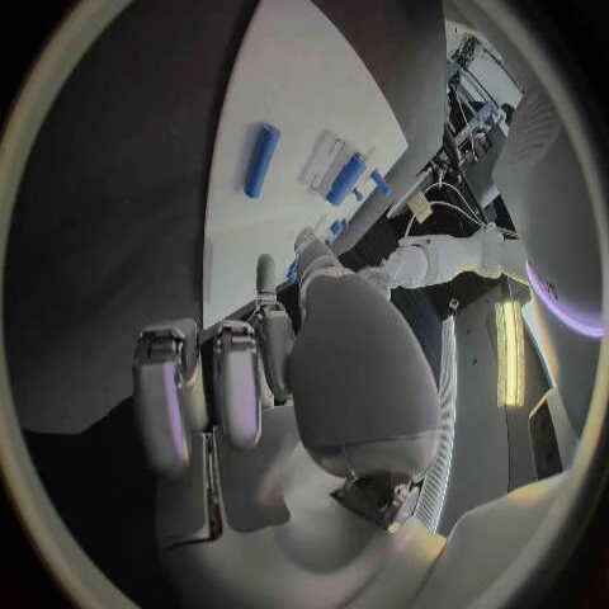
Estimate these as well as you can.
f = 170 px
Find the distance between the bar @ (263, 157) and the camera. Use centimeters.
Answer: Its depth is about 10.7 centimeters.
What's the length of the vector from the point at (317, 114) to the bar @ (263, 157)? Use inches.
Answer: ~2.7 inches
